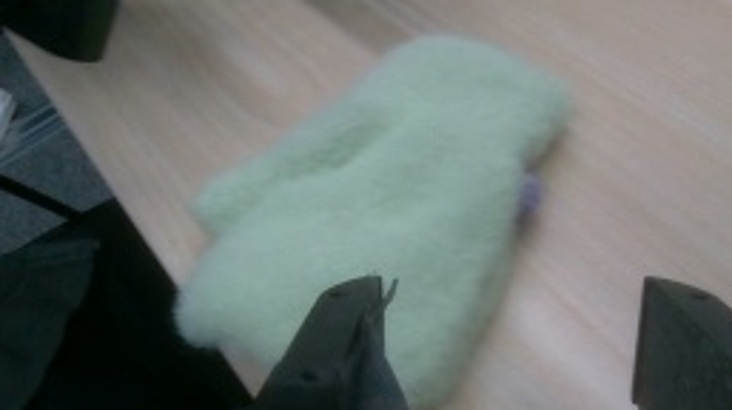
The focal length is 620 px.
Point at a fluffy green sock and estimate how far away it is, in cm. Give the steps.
Pixel: (383, 192)
Edges: (251, 160), (507, 256)
Apparent size = sqrt((507 - 251)^2 + (256 - 160)^2) = 273 px
Physical size: about 7.4 cm
Depth = focal length * physical size / apparent size = 620 * 7.4 / 273 = 16.8 cm
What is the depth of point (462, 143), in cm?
16.0
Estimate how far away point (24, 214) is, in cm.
107.5
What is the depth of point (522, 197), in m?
0.16
